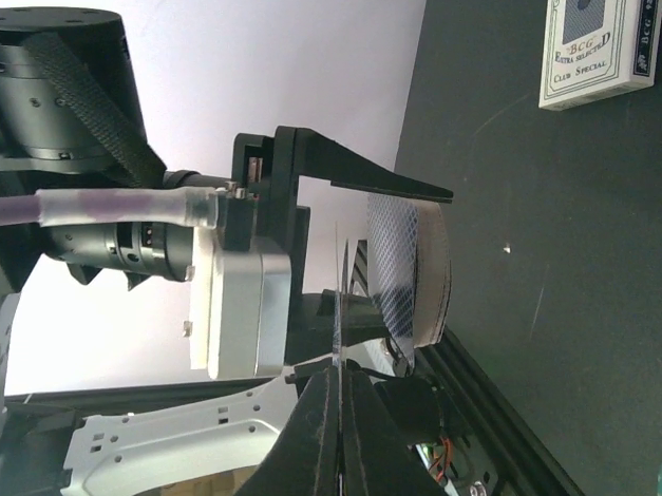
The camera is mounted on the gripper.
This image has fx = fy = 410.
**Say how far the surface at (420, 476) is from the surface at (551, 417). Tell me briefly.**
approx 29.2 centimeters

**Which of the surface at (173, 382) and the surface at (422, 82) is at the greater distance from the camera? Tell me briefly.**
The surface at (173, 382), by depth.

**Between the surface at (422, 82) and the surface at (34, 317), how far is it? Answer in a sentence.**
I'd say 63.0 centimeters.

